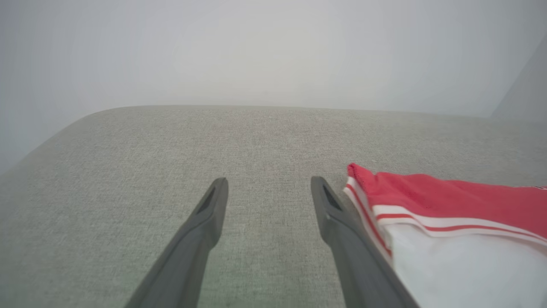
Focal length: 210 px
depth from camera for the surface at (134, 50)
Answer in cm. The surface at (134, 50) sits about 46.7cm away.
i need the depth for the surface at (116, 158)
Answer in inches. Approximately 9.7in.
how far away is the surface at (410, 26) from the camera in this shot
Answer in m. Maybe 0.453m.
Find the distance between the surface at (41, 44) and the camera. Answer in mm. Maybe 446mm.
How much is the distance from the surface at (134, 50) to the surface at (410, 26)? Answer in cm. I get 62.6cm.
